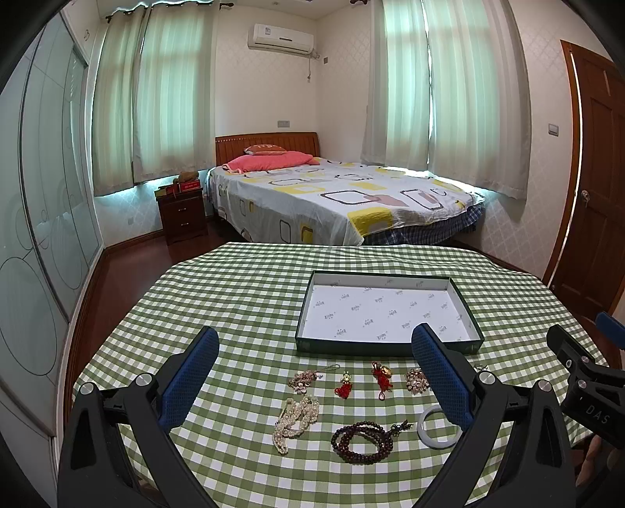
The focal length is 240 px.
- camera range to the desk seen at [242, 289]: 0.54 meters
- camera-to-pixel [165, 139] distance: 1.82 meters
- closest to lens, pixel [319, 99] or pixel [234, 126]: pixel [234, 126]
- estimated 3D distance, pixel [165, 139] to the desk seen at [242, 289]: 2.25 meters
- closest to lens, pixel [161, 239] or pixel [308, 223]: pixel [308, 223]
- pixel [138, 170] distance from viewpoint: 1.72 meters
- depth of pixel [211, 101]: 1.88 meters
